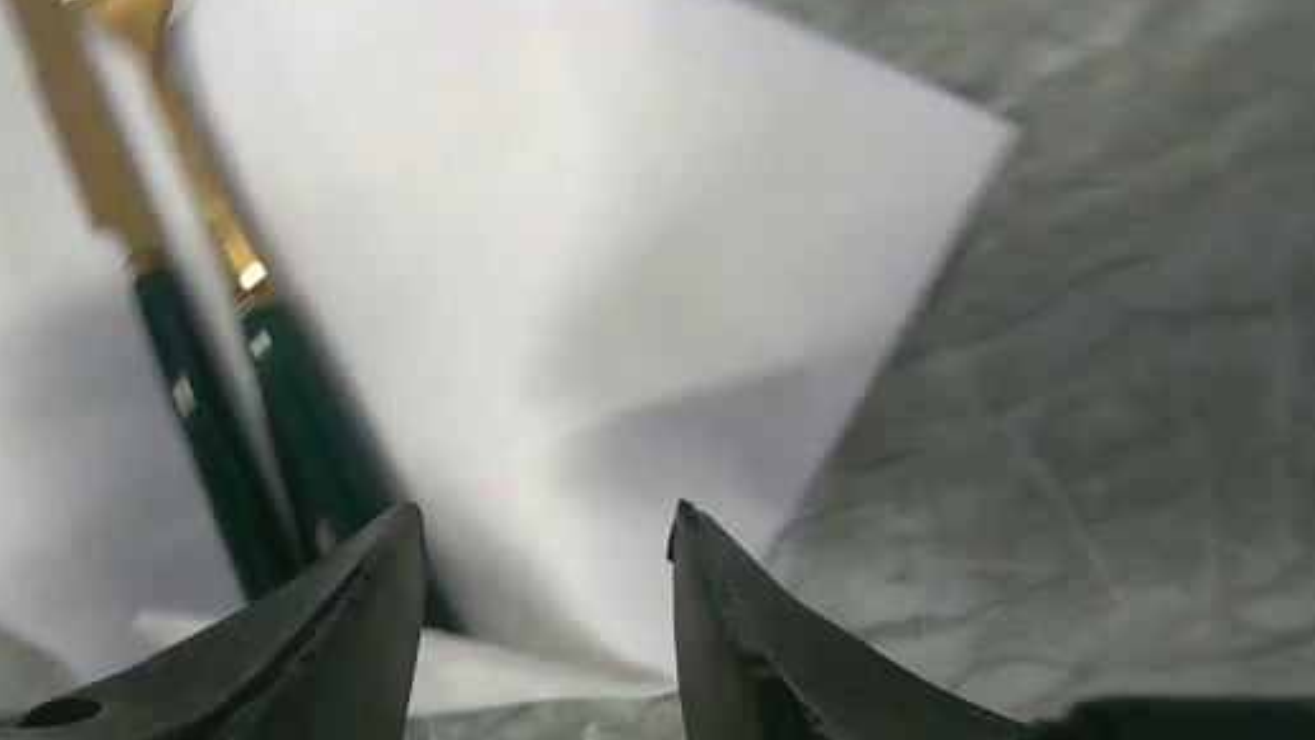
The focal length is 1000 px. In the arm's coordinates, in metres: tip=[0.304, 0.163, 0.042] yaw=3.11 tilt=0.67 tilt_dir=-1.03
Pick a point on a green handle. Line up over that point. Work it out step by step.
Green handle: pixel (258, 542)
Going straight down, the gripper lands at: (622, 462)
Gap right in the picture ≈ -0.073 m
Gap up in the picture ≈ -0.024 m
Picture right, in the arm's axes = (cos(yaw), sin(yaw)) = (cos(3.11), sin(3.11)) = (-1.000, 0.032)
Picture up, in the arm's axes = (-sin(yaw), cos(yaw)) = (-0.032, -1.000)
Move = gap right * picture right + gap up * picture up = -0.073 * (-1.000, 0.032) + (-0.024) * (-0.032, -1.000) = (0.074, 0.022) m
Target = tip + move = (0.304, 0.163) + (0.074, 0.022) = (0.378, 0.185) m
Length of the move = sqrt(0.074^2 + 0.022^2) = 0.077 m
Lined up already (within 0.02 m)? 0.077 >= 0.02, so no
